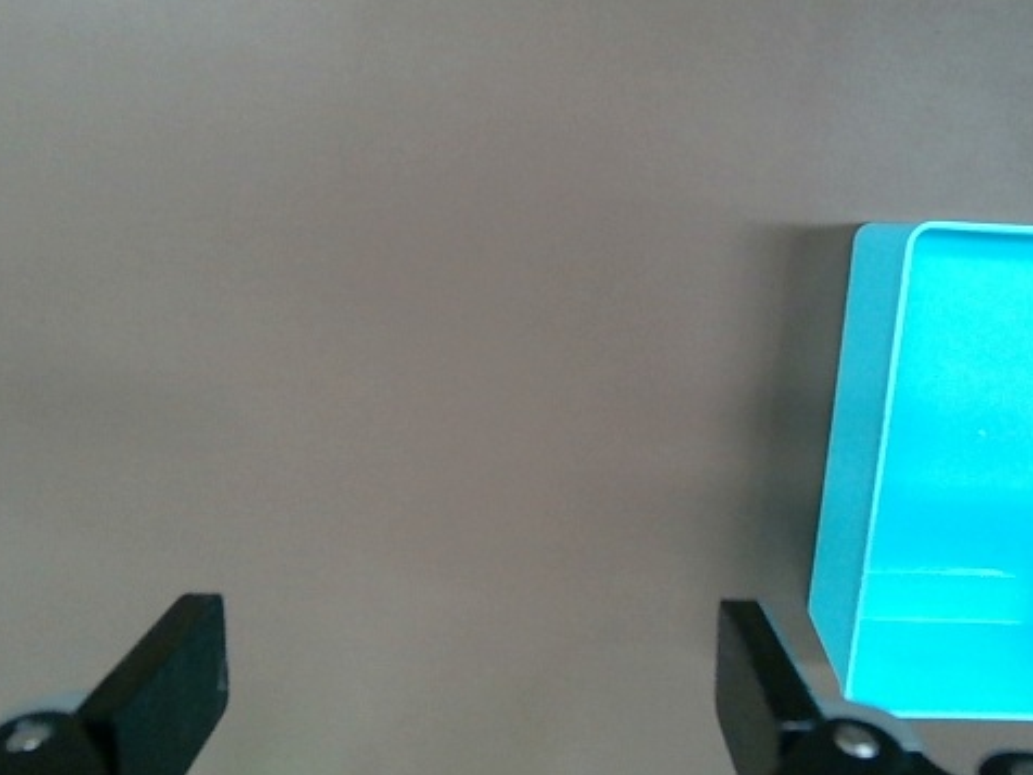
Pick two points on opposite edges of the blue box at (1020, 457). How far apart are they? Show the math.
Physical size ~ 32.6 cm
Edges: (1013, 717), (1028, 227)
Size in pixels = sqrt((1028 - 1013)**2 + (717 - 227)**2) = 490 px
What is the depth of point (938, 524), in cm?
62.3
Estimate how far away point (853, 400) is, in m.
0.564
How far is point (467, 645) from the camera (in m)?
0.631
